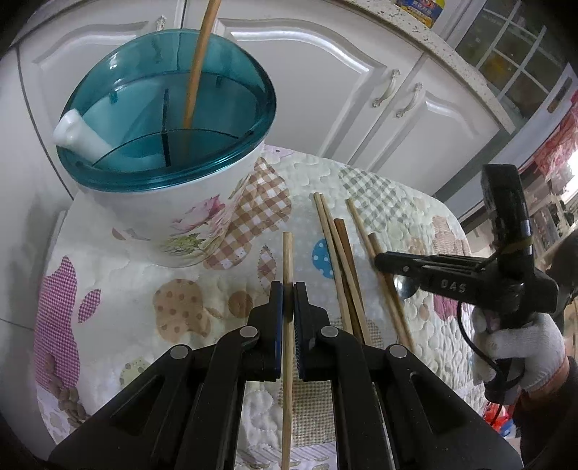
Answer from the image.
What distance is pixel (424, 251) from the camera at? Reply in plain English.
It's 26.0 centimeters away.
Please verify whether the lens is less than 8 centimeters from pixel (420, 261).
no
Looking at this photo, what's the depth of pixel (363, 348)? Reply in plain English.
It's 7.2 centimeters away.
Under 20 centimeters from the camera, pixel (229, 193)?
yes
